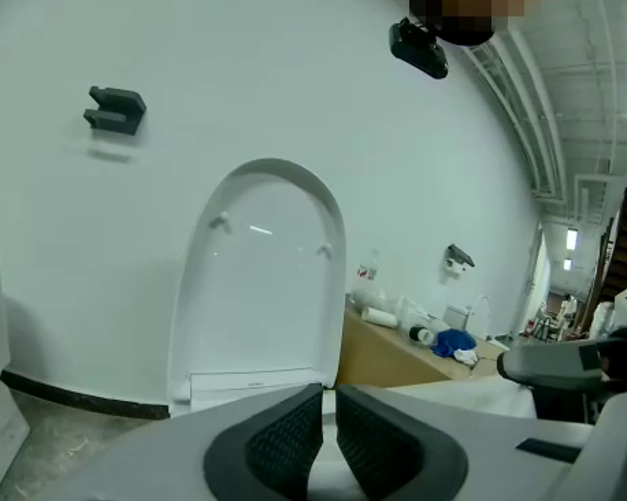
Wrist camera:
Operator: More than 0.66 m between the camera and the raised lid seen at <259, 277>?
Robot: No
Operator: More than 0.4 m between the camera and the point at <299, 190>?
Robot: Yes
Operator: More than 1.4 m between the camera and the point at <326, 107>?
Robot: No
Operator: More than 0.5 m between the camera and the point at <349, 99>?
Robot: Yes
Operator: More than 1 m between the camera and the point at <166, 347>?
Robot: No
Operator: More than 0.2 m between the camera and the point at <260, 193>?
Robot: Yes
